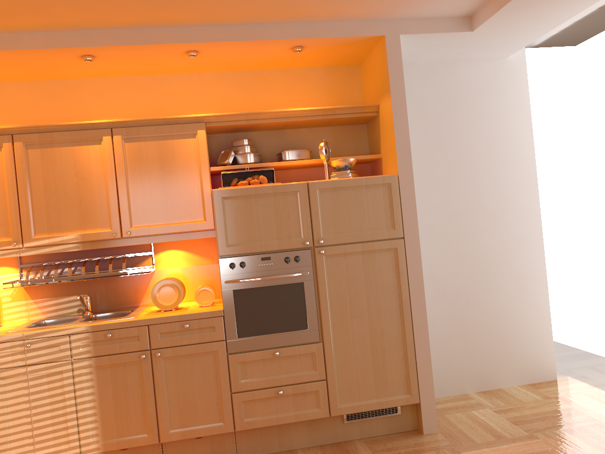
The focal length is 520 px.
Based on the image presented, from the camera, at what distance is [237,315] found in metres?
3.23

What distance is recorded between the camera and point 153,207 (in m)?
3.42

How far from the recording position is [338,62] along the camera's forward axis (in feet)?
12.7

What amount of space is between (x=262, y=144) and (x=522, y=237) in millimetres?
2186

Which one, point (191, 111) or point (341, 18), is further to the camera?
point (191, 111)

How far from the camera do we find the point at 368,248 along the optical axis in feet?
11.0

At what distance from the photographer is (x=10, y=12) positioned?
2.78m

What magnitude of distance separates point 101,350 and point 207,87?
1.95m

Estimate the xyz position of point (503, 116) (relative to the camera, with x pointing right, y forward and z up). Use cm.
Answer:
(160, 416, 88)

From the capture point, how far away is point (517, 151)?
13.7 feet

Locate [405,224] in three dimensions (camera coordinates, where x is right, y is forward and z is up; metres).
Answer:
(0.66, 3.40, 0.01)

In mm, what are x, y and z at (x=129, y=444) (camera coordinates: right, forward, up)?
(-1027, 3113, -1290)

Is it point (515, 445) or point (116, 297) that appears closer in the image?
point (515, 445)

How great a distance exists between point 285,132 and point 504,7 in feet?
5.42

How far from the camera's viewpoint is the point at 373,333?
3365 mm

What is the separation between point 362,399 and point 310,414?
35 centimetres

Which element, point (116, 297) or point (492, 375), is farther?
point (492, 375)

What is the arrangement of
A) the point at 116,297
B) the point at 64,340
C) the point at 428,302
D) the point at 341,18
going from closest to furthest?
the point at 64,340, the point at 341,18, the point at 116,297, the point at 428,302

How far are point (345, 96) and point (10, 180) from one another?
2363 mm

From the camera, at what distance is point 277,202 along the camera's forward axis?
3.28 m

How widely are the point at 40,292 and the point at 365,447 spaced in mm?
2411

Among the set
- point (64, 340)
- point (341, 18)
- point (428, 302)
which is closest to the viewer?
point (64, 340)

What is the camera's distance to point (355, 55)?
3745mm
